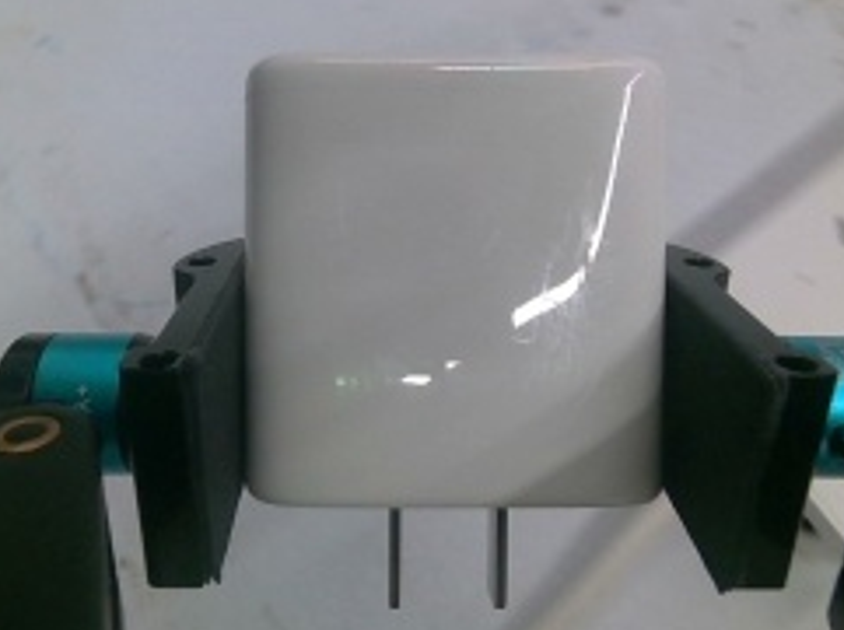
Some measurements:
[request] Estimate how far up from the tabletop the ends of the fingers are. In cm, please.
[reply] 10.2 cm
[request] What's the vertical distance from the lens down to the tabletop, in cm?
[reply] 21.4 cm
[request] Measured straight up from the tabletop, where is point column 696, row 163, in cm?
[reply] 0.0 cm
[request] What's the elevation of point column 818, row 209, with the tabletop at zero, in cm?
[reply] 2.8 cm
